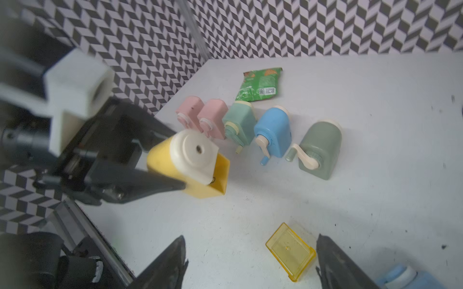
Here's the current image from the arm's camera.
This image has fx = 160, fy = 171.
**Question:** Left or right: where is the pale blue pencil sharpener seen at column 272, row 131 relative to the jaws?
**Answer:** Right.

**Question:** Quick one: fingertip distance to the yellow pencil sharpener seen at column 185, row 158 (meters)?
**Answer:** 0.098 meters.

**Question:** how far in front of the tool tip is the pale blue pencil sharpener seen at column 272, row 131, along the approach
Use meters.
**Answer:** 0.221 meters.

